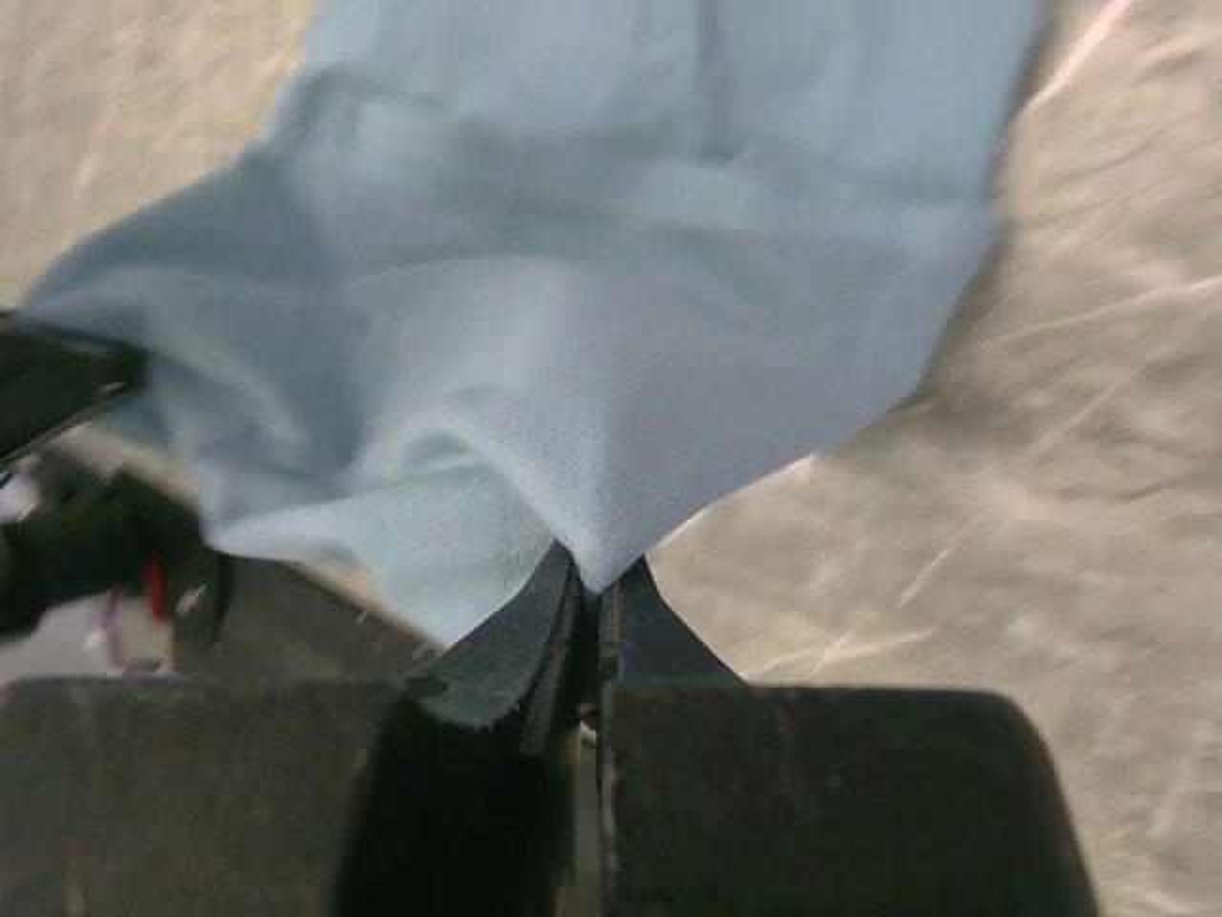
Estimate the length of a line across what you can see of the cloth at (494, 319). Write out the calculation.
Real span ≈ 29.0 cm
Opposite edges: (39, 319), (946, 319)
Apparent span = 946 - 39 = 907 px
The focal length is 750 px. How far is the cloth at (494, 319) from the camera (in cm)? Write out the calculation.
Distance = focal length × real span / apparent span = 750 × 29.0 / 907 = 24.0 cm
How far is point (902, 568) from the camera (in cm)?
26.7
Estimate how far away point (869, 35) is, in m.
0.237
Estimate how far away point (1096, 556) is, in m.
0.238
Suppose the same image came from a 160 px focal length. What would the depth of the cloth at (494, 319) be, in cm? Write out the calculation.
Distance = focal length × real span / apparent span = 160 × 29.0 / 907 = 5.1 cm
